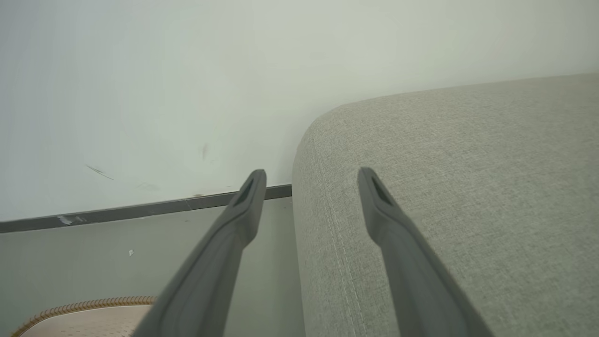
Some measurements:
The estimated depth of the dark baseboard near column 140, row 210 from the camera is 60.7 cm.
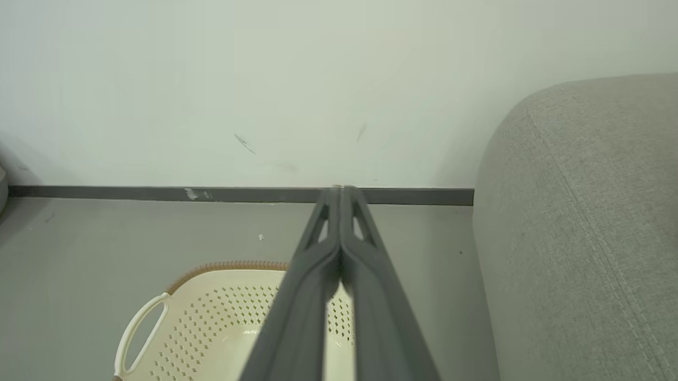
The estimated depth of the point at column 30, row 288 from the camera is 69.4 cm.
